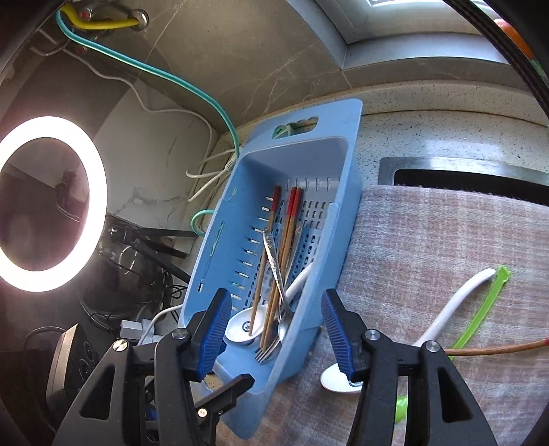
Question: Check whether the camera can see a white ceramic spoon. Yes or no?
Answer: yes

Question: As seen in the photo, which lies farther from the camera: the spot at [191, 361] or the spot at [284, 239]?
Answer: the spot at [284, 239]

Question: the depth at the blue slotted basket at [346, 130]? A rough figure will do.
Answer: 18 centimetres

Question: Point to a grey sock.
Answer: not found

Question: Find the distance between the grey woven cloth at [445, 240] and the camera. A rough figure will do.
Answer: 14 centimetres

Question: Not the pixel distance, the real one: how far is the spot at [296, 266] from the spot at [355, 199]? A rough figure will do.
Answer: 11 centimetres

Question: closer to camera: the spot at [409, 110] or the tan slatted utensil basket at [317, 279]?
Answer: not in the image

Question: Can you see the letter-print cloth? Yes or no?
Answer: no

